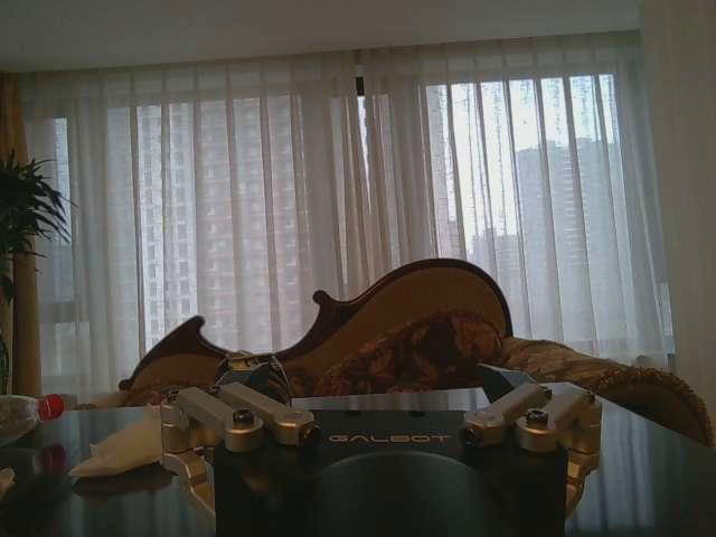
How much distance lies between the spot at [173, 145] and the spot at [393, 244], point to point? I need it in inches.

55.2 inches

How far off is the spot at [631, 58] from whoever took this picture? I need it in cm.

255.6 centimeters

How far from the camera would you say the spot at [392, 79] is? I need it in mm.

2582 millimeters

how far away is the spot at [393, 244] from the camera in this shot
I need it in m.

2.524 meters

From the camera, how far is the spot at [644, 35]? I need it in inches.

79.7 inches

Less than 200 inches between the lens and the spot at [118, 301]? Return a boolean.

true

